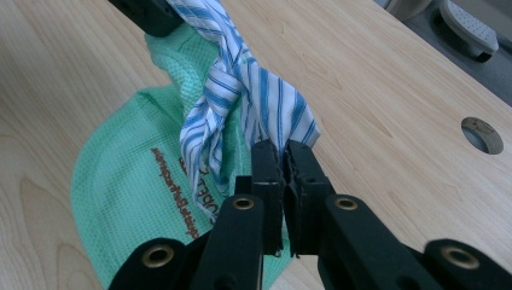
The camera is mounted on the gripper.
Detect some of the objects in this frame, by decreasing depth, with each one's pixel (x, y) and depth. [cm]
- gray office chair: [463, 23]; 133.6 cm
- green mesh bag: [129, 184]; 18.8 cm

